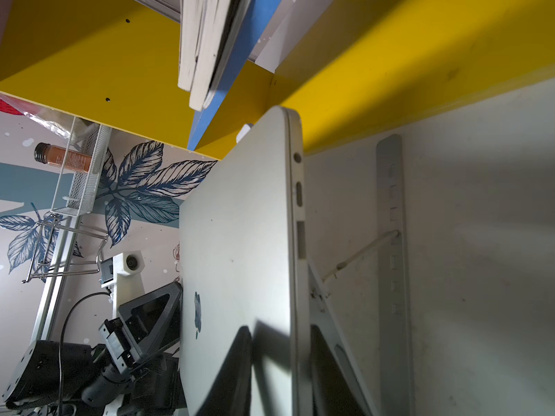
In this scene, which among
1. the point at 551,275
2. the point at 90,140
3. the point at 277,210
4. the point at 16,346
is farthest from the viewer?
the point at 16,346

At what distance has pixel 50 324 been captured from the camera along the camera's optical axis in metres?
0.588

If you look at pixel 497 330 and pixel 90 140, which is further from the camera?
pixel 90 140

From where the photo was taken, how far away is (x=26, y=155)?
22.59 inches

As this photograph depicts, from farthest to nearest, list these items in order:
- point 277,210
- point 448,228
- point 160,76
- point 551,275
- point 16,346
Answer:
point 16,346, point 160,76, point 448,228, point 551,275, point 277,210

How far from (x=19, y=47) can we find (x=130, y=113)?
0.478 feet

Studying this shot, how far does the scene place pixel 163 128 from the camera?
0.408 m

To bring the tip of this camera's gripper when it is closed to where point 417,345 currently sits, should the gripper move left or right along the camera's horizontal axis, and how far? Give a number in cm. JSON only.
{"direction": "right", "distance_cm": 8.8}

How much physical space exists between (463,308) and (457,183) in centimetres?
6.9

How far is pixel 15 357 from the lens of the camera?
0.583 meters

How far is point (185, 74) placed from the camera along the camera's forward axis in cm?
15.4

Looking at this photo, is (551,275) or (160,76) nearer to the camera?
(551,275)

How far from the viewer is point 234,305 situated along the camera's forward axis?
11.5 centimetres

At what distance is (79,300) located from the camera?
61.4cm

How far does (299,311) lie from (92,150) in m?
0.681

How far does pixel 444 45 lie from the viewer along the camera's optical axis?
6.30 inches

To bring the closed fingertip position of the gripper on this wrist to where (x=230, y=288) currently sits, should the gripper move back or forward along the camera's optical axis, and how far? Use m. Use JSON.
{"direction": "forward", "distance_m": 0.027}

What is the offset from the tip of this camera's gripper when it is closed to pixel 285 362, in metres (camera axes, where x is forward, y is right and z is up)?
(-0.023, 0.002, 0.005)

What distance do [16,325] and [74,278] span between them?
0.492ft

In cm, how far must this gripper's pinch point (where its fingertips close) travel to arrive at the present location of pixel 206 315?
9.5

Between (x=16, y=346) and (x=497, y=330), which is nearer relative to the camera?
(x=497, y=330)

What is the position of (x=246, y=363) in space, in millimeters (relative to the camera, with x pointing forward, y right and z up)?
(80, -10, -49)

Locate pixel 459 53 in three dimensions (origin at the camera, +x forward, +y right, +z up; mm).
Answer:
(150, 118, 94)

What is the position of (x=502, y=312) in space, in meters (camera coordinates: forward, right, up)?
(0.117, 0.113, -0.049)

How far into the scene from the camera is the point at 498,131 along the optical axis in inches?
5.21

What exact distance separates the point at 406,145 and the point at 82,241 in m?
0.777

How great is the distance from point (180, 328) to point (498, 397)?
12.04 inches
